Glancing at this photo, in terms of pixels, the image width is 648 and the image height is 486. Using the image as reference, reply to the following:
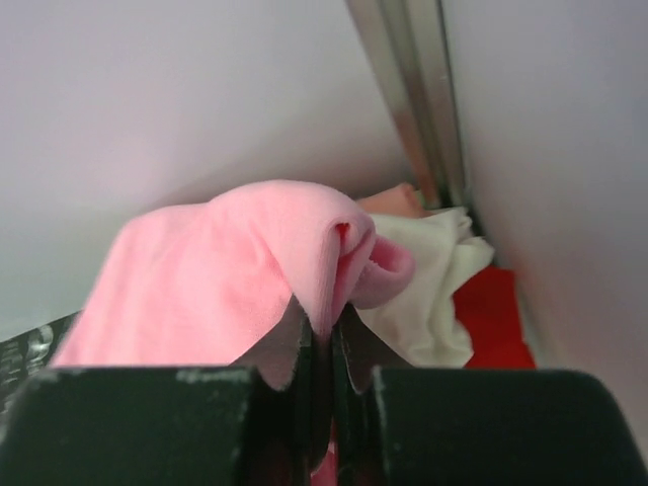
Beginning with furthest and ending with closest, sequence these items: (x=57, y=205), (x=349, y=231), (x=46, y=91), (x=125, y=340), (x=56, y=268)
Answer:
(x=56, y=268) > (x=57, y=205) > (x=125, y=340) > (x=46, y=91) > (x=349, y=231)

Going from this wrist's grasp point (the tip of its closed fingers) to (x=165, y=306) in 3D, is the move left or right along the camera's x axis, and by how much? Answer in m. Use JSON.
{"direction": "left", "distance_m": 0.086}

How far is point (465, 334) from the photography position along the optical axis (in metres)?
0.190

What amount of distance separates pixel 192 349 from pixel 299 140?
5.22 inches

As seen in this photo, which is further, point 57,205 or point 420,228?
point 57,205

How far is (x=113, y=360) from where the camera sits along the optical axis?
0.705ft

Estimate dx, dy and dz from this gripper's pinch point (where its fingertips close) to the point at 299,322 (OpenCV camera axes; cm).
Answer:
(-0.6, 0.1, -4.1)

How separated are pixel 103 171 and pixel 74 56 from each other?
0.080 meters

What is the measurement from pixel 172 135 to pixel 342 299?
0.145 metres

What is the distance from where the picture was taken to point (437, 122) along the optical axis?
20.6 cm

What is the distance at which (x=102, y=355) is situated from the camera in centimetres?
22.0

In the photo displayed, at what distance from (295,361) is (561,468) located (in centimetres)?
5.9

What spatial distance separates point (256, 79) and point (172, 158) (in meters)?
0.074

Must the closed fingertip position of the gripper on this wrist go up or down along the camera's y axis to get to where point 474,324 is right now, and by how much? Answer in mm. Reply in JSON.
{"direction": "down", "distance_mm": 20}

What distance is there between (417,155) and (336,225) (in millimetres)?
134

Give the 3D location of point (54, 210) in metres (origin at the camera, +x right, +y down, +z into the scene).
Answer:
(-0.172, -0.023, 0.246)

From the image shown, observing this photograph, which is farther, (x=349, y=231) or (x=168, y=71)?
(x=168, y=71)

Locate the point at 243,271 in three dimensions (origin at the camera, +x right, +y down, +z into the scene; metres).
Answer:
(-0.040, 0.012, 0.187)

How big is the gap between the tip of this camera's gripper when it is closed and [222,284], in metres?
0.066

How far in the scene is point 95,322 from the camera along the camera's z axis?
0.763 feet

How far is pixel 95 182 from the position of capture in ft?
0.756

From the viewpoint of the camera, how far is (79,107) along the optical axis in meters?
0.179

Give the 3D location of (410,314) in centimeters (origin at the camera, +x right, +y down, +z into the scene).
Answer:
(3.7, 3.0, 17.9)

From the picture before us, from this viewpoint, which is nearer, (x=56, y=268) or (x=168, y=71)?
(x=168, y=71)

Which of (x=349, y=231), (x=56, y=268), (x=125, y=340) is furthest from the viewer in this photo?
(x=56, y=268)

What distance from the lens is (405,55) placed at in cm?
17.0

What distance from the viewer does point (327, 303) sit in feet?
0.376
